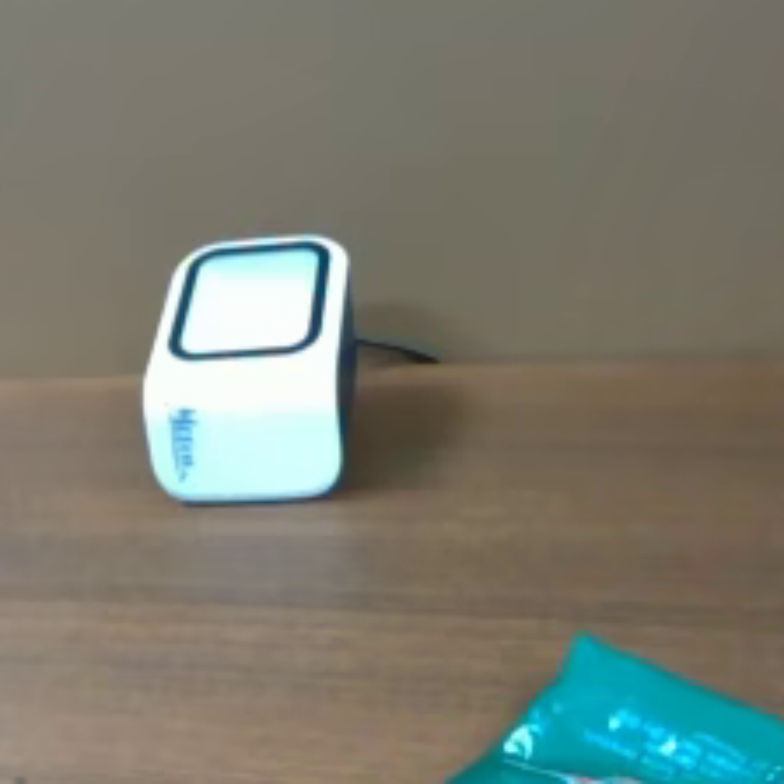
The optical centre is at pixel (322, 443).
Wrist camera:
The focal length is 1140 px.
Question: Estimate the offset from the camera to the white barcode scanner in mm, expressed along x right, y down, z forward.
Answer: (-32, -31, 502)

